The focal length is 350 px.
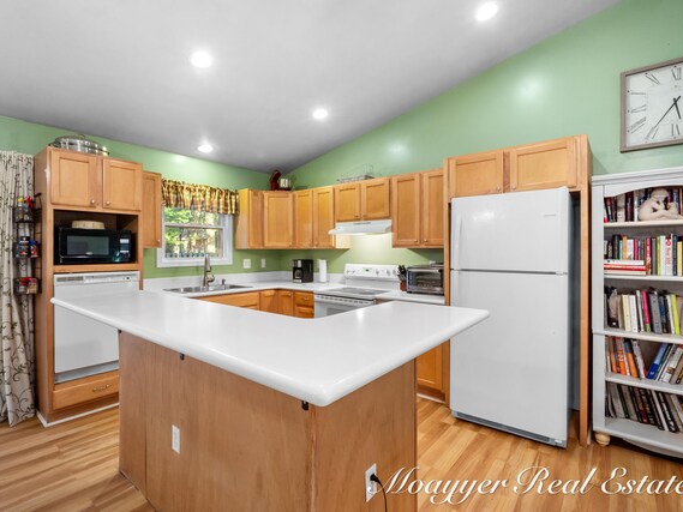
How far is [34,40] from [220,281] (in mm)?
2744

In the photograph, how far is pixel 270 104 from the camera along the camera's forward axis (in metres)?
3.24

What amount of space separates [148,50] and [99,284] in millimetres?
1819

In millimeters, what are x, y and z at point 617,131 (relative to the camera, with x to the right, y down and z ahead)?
(2066, -937, 2769)

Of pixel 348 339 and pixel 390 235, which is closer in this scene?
pixel 348 339

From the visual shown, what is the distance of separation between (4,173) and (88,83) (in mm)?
986

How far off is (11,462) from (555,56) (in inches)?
193

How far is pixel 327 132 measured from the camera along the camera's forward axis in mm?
3952

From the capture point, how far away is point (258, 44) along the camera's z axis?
2454 millimetres

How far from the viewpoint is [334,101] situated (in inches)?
131

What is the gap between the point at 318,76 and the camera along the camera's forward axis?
2.92m

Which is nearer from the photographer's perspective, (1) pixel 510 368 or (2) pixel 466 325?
(2) pixel 466 325

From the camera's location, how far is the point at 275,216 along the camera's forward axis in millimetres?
4412

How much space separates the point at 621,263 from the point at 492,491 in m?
1.69

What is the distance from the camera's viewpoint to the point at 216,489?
4.55ft

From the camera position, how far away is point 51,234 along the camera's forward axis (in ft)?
8.48

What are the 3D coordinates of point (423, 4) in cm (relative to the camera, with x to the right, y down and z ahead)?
(53, -165, 235)

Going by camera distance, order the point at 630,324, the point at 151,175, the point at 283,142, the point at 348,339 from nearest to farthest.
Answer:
the point at 348,339
the point at 630,324
the point at 151,175
the point at 283,142

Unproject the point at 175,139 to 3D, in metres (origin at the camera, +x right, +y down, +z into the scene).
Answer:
(-1.69, -1.18, 3.51)

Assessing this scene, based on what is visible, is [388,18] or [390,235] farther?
[390,235]

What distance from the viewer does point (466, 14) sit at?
2.51 meters

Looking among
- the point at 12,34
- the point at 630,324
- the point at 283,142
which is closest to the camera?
the point at 12,34

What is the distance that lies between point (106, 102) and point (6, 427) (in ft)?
8.57
